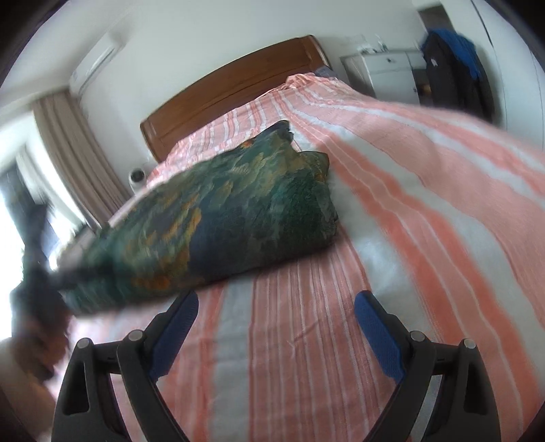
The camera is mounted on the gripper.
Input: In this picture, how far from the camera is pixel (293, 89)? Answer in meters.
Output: 1.35 meters
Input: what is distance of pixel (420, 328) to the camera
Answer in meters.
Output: 0.08 meters
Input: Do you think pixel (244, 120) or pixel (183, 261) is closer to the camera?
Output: pixel (183, 261)
